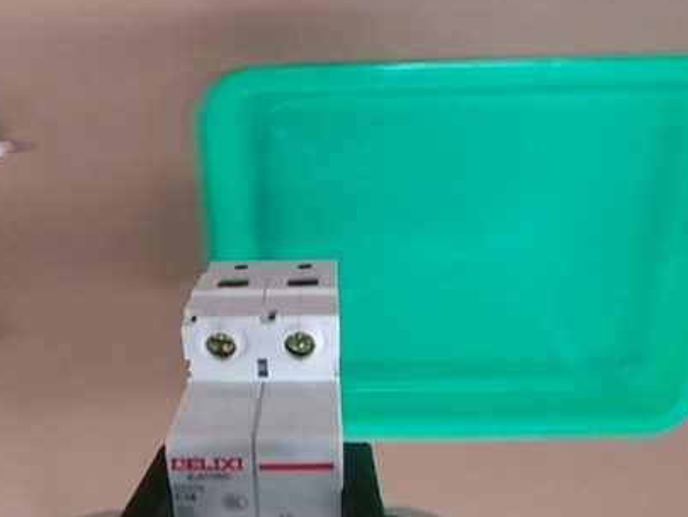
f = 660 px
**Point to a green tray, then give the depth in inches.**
(491, 235), 17.6 inches

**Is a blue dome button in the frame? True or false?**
False.

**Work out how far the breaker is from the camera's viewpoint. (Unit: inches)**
5.9 inches.

